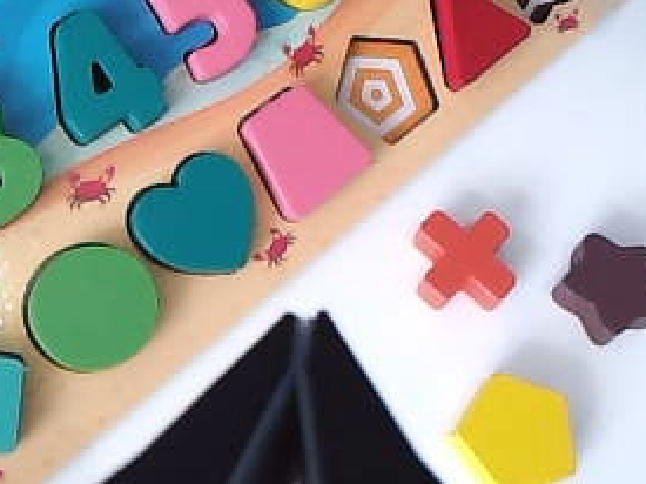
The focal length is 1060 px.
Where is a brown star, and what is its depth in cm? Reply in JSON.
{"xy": [607, 290], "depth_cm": 32.5}
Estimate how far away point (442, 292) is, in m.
0.319
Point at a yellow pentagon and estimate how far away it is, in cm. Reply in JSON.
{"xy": [513, 435], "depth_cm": 30.0}
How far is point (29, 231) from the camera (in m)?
0.289
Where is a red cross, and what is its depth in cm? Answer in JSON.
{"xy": [466, 254], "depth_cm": 32.4}
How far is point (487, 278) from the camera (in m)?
0.322
